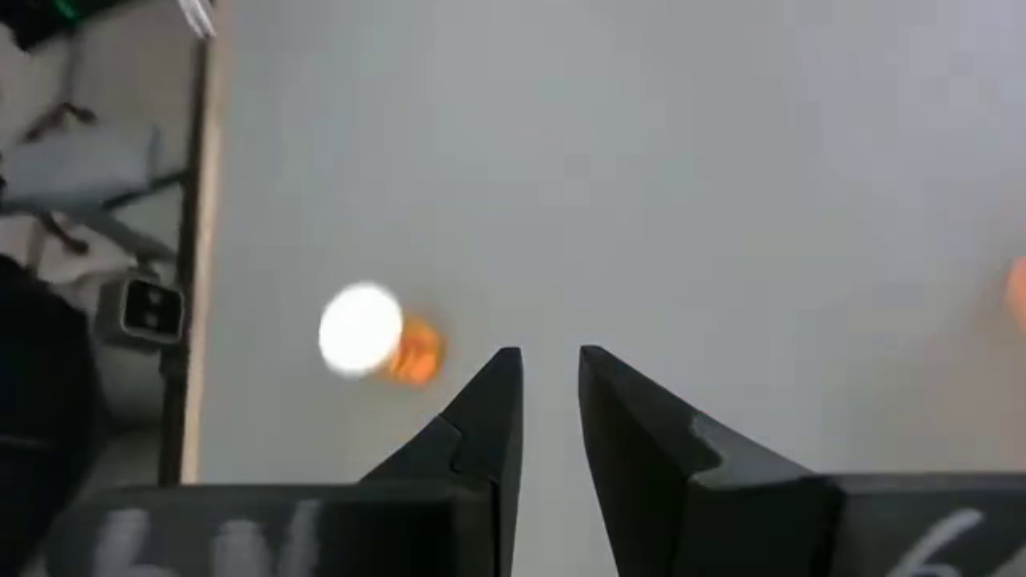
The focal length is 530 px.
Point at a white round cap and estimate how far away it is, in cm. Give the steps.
Position in the image: (361, 319)
Edge pixels: (360, 282), (360, 375)
Size in the image = 375 - 282 = 93 px
Actual size ≈ 5.2 cm
Depth = focal length · actual size / size in the image = 530 · 5.2 / 93 = 29.6 cm
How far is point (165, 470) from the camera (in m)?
0.381
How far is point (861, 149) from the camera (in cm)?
29.3
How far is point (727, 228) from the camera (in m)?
0.304
